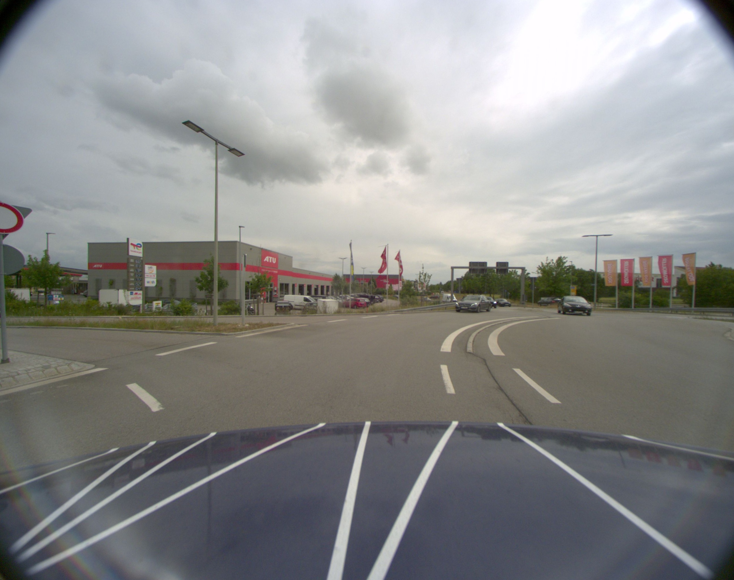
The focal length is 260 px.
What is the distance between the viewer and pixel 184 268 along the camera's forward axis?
37.1 metres

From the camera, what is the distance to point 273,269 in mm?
45227

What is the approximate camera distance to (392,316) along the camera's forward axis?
58.7 feet

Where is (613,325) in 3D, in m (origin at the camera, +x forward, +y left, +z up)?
(14.07, -13.40, -1.76)

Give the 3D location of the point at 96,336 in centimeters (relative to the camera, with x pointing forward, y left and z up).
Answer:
(1024, 1082, -174)

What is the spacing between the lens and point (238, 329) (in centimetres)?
1068

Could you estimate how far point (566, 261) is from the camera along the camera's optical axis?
54.6 metres

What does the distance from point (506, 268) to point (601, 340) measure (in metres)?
38.5

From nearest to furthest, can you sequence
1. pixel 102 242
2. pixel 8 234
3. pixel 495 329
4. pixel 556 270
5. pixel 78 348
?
pixel 8 234 → pixel 78 348 → pixel 495 329 → pixel 102 242 → pixel 556 270

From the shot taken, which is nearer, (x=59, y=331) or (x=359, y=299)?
(x=59, y=331)

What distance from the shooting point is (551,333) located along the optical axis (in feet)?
35.0

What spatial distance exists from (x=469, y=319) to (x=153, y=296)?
4383 cm

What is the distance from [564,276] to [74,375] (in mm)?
65841

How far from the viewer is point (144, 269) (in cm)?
2192

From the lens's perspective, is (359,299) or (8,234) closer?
(8,234)

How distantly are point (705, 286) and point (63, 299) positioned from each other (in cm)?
8991

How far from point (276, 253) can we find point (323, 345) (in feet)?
137

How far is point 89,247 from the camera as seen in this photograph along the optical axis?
39625 mm

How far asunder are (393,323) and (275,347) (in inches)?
288

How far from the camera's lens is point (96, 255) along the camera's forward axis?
39.6 metres

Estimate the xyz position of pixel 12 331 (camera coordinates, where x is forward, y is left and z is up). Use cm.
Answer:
(1236, 1705, -185)

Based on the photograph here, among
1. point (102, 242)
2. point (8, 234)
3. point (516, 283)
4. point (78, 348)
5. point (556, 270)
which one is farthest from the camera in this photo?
point (516, 283)

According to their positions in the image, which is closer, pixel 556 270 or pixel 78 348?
pixel 78 348
